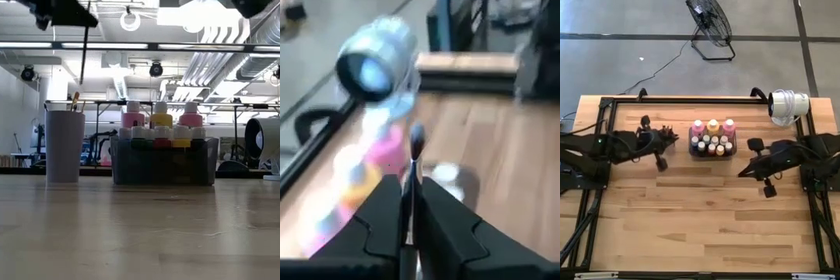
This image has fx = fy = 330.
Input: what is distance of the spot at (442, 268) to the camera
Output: 7.0 cm
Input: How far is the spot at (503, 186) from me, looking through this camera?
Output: 48.1 cm
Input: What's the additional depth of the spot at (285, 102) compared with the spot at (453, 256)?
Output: 256.7 cm
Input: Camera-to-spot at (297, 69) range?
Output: 312.9 cm
